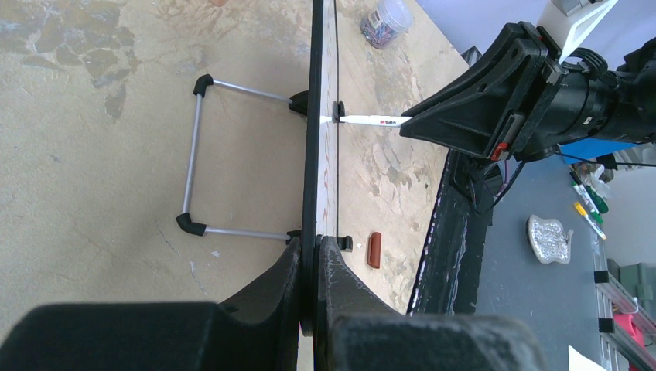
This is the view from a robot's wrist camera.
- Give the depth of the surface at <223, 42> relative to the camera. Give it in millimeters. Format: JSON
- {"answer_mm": 358}
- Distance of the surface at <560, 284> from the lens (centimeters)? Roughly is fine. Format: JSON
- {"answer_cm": 65}
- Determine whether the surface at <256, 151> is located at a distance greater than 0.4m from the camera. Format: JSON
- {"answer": false}
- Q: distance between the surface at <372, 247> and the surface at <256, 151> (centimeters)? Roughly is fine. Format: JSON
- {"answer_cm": 17}
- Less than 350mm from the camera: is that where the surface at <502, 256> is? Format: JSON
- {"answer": false}
